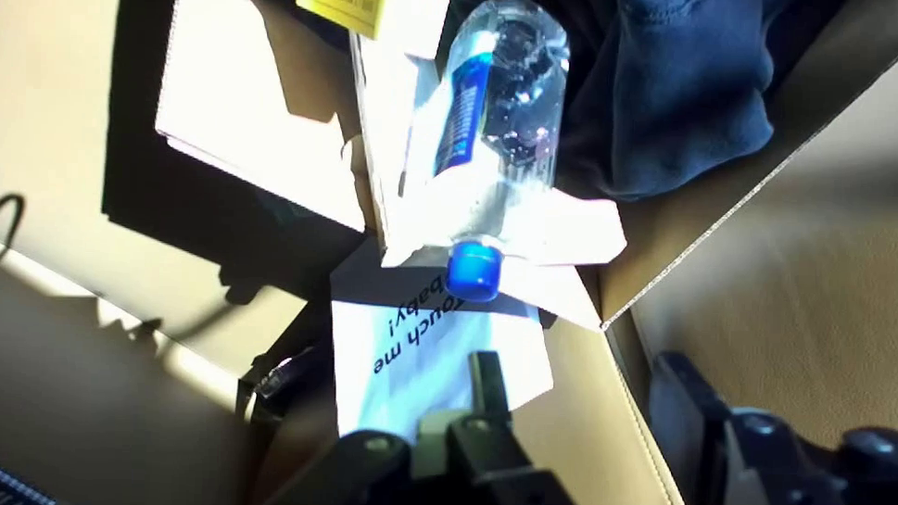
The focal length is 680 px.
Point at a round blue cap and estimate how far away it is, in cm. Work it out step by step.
Location: (474, 260)
Opposite edges: (470, 300), (478, 243)
Apparent size = sqrt((478 - 470)^2 + (300 - 243)^2) = 58 px
Physical size: about 3.1 cm
Depth = focal length * physical size / apparent size = 680 * 3.1 / 58 = 36.3 cm
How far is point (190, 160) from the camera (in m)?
0.676
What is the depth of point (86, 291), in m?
0.863
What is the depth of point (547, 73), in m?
0.400
